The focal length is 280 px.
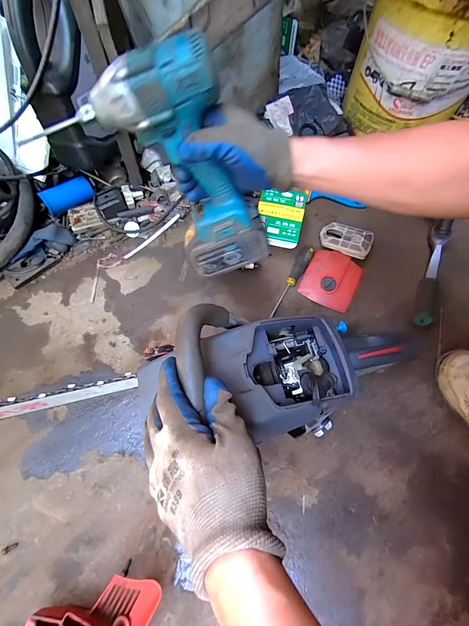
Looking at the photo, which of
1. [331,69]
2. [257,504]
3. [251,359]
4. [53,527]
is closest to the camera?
[257,504]

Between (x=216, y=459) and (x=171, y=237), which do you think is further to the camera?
(x=171, y=237)

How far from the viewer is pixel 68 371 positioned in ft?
1.569

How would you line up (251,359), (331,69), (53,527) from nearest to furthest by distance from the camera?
(251,359)
(53,527)
(331,69)

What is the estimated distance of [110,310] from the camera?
0.525 meters

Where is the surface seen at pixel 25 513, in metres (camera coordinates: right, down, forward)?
(-0.293, 0.281, 0.399)

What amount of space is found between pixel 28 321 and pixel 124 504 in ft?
1.141

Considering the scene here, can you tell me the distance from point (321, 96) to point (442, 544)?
825 mm

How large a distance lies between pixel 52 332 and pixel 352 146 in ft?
1.745

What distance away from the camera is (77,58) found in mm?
412

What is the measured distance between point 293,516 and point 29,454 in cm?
39.9

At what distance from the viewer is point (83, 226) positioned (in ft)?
1.829

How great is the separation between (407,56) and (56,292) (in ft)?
2.453

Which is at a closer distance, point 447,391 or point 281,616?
point 281,616

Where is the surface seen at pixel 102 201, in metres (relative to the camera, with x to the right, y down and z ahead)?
(-0.256, -0.217, 0.552)

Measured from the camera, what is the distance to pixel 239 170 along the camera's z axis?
31.4 centimetres

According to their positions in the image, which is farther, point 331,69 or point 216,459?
point 331,69

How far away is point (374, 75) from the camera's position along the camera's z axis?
544mm

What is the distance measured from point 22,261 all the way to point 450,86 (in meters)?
0.834

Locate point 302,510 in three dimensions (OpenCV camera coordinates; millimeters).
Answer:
(97, 284, 409)

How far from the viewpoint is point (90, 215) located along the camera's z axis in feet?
1.859

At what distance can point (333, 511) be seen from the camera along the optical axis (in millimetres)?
406

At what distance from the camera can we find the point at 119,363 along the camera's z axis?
0.488m
